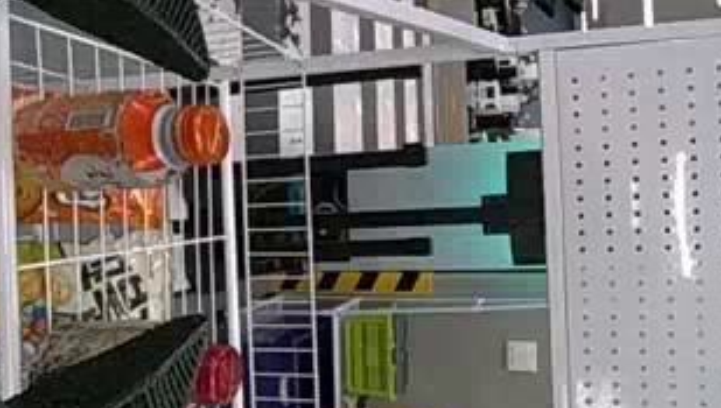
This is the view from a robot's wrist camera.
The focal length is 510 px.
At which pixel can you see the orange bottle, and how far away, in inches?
column 96, row 136, 13.0 in
